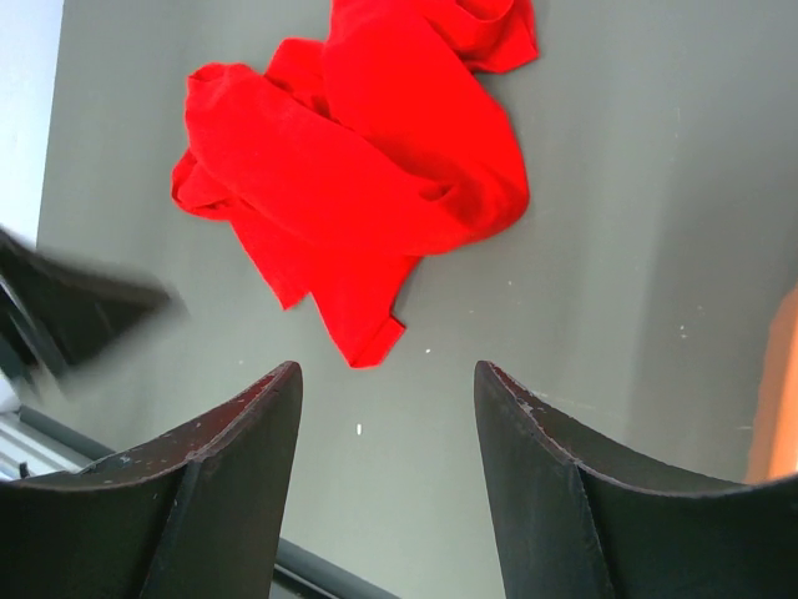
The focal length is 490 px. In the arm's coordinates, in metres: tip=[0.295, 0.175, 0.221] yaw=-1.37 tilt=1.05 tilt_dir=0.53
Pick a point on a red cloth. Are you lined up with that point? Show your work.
Red cloth: at (355, 161)
Going straight down, the gripper lands at: (538, 358)
Gap right in the image ≈ -0.110 m
Gap up in the image ≈ 0.137 m
Image right, in the arm's axes = (cos(yaw), sin(yaw)) = (cos(-1.37), sin(-1.37)) = (0.199, -0.980)
Image up, in the arm's axes = (-sin(yaw), cos(yaw)) = (0.980, 0.199)
Move = gap right × image right + gap up × image up = -0.110 × (0.199, -0.980) + 0.137 × (0.980, 0.199) = (0.112, 0.135) m
Goal = tip + move = (0.295, 0.175) + (0.112, 0.135) = (0.407, 0.310) m
Distance to move = √(0.112² + 0.135²) = 0.175 m
Lined up (within 0.02 m)? 0.175 ≥ 0.02, so no
